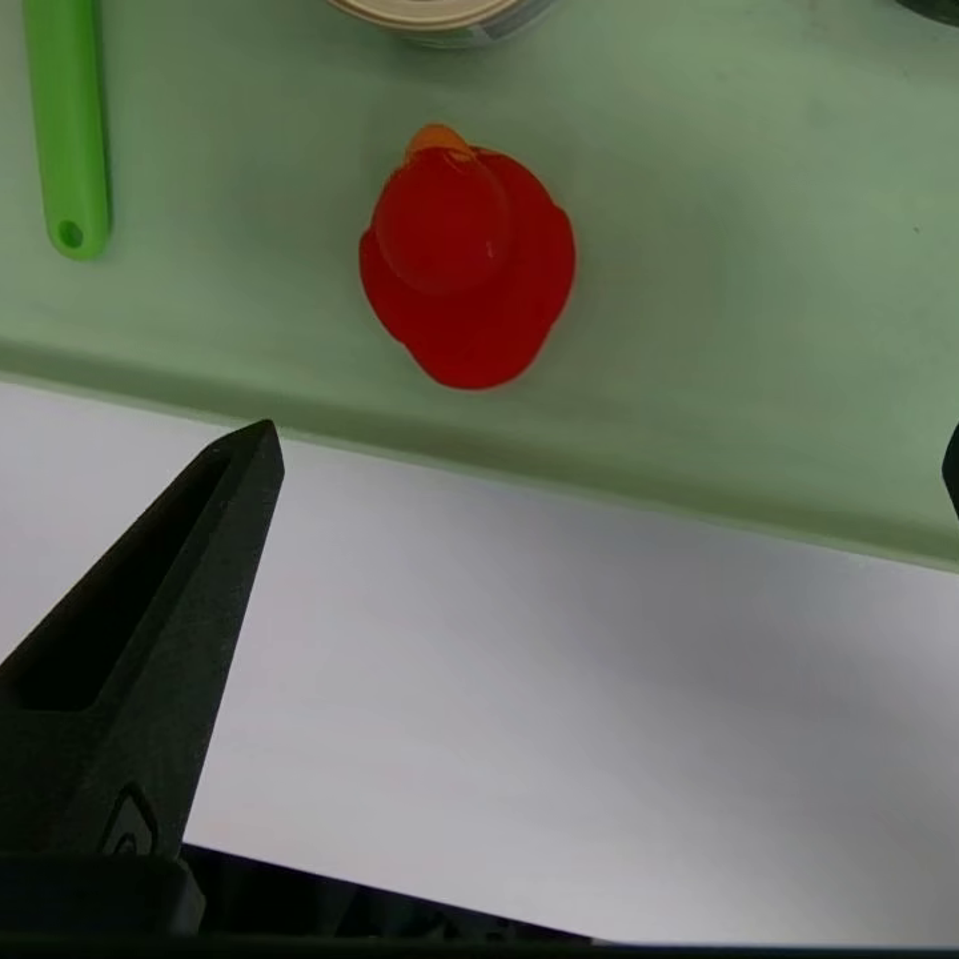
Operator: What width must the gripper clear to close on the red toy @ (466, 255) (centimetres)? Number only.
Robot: 4.2
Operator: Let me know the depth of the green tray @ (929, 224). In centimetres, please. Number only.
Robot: 18.5
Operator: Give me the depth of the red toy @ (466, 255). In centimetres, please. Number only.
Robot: 16.0
